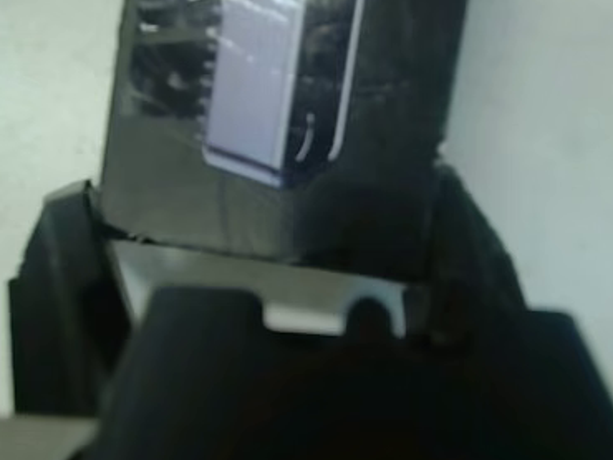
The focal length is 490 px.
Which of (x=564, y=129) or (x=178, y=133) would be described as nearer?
(x=178, y=133)

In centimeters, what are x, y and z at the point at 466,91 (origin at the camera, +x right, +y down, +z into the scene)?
(4.1, -3.5, 12.1)

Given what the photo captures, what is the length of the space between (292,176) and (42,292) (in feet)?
0.14

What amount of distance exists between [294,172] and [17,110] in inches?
2.51

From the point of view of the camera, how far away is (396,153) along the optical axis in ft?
0.27

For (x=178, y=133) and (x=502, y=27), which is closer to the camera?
(x=178, y=133)

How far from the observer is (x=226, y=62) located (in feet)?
0.27

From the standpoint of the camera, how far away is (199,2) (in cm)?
8.2

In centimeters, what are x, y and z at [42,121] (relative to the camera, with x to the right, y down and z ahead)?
(-5.5, -2.3, 10.5)

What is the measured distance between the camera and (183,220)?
0.277 ft

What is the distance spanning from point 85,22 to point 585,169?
0.417ft

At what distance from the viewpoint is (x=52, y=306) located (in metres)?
0.07

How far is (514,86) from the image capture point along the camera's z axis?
12.3 centimetres

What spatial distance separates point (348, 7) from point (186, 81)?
3.0 centimetres

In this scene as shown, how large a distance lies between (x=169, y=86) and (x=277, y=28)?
2.1cm

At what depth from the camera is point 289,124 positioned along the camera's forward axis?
83mm

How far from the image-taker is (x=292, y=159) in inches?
3.28

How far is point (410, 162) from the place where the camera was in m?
0.08

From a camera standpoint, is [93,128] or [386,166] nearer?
[386,166]

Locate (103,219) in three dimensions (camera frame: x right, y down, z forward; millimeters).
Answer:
(-35, -2, 86)
